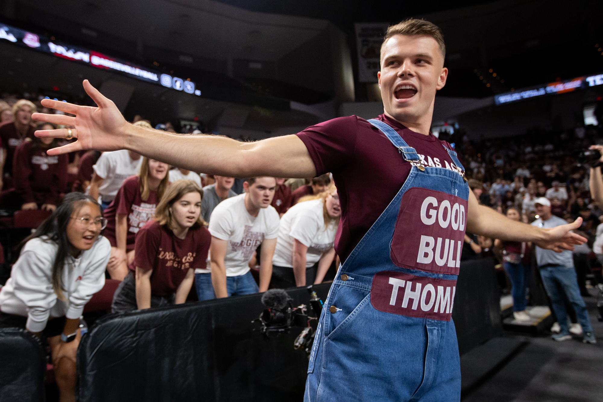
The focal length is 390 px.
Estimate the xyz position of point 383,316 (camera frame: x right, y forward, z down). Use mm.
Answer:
(244, 1156, 346)

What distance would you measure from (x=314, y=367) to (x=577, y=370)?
4.64 meters

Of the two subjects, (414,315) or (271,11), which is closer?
(414,315)

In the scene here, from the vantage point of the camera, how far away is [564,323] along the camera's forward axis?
224 inches

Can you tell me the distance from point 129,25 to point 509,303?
1861 centimetres

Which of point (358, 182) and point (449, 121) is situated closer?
point (358, 182)

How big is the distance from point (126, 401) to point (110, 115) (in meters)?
1.72

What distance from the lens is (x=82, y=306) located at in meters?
2.57

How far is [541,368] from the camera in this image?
4.51m

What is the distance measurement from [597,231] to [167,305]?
5.68 meters

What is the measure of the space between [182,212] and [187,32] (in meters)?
18.7

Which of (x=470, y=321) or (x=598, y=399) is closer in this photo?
(x=598, y=399)

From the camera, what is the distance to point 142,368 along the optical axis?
2.15 m

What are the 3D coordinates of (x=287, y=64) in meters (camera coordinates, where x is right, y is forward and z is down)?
(-0.83, 22.75, -8.03)

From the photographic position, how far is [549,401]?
3.63 metres

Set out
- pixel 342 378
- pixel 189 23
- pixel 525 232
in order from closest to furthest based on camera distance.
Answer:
pixel 342 378, pixel 525 232, pixel 189 23

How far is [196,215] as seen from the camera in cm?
313

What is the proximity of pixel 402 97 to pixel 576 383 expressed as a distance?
4316mm

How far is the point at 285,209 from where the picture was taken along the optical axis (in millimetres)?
5727

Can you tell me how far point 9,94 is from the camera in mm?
10578

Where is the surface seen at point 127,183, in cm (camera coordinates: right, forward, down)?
(-170, 378, -17)

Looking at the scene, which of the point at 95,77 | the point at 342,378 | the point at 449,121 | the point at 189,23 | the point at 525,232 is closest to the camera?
the point at 342,378

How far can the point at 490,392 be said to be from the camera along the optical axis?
151 inches
